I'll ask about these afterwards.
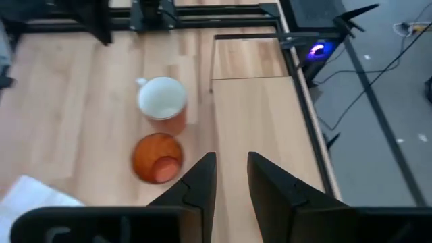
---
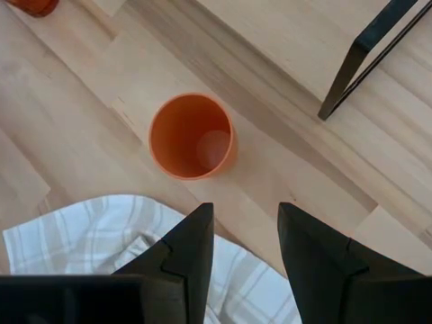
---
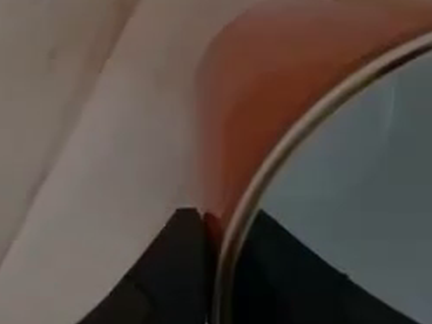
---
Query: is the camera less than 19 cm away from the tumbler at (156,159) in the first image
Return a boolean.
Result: false
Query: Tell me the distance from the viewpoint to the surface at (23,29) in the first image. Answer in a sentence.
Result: I'd say 60.7 cm.
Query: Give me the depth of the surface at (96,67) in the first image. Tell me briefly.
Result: Close to 57.7 cm.
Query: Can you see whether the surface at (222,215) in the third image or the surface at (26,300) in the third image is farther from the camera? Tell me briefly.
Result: Looks like the surface at (26,300) in the third image.
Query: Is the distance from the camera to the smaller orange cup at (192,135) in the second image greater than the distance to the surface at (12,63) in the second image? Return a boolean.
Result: false
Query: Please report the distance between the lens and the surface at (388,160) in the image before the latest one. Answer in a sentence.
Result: That's 31.5 cm.
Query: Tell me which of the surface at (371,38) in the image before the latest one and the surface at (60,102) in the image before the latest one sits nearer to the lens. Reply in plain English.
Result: The surface at (371,38) in the image before the latest one, it seems.
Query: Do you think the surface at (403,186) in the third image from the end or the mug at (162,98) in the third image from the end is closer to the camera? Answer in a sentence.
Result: The nearer one is the mug at (162,98) in the third image from the end.
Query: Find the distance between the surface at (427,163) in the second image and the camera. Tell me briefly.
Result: Approximately 30.5 cm.
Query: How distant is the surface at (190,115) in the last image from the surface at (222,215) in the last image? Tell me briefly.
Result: roughly 11.3 cm
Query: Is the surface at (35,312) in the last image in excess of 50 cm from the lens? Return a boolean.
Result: false
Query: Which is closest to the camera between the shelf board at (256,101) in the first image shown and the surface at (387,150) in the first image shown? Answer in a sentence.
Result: The shelf board at (256,101) in the first image shown is the nearer one.
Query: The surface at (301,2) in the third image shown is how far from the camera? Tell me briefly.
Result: 19.4 cm, roughly.
